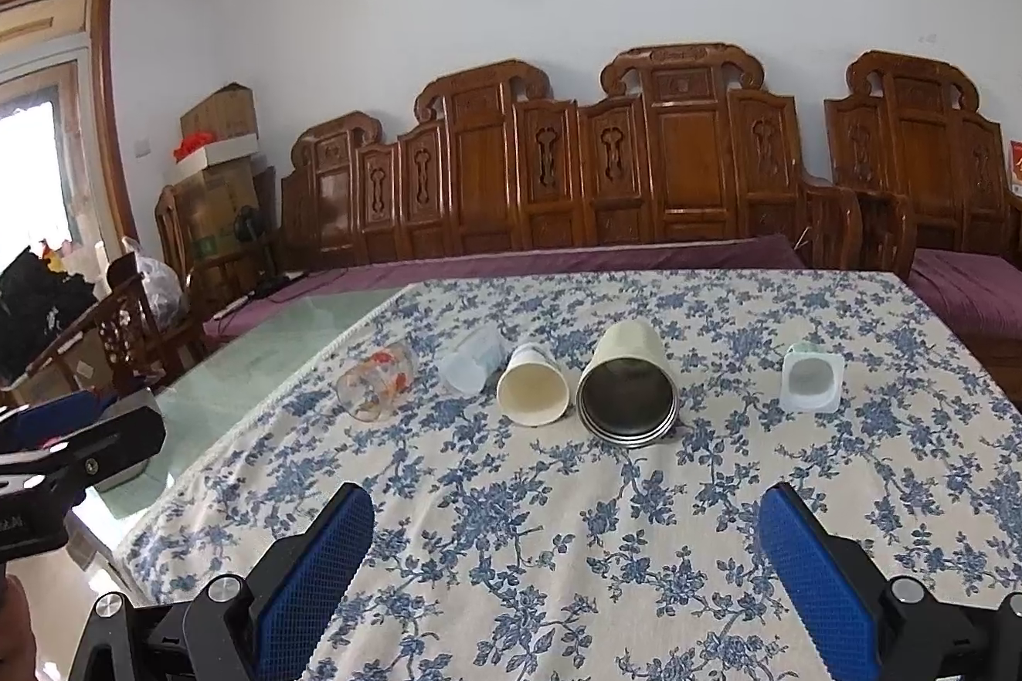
Query: How far is the small white cup at (810, 370) away from the white paper cup at (531, 391) in cm? No need to be exact.
Result: 28 cm
Query: How wide is the white paper cup at (531, 391), so I know how far to open the claw in cm? No need to be exact.
Result: 7 cm
Query: At what distance from the camera does the small white cup at (810, 370) appear in cm? No need to be exact.
Result: 42 cm
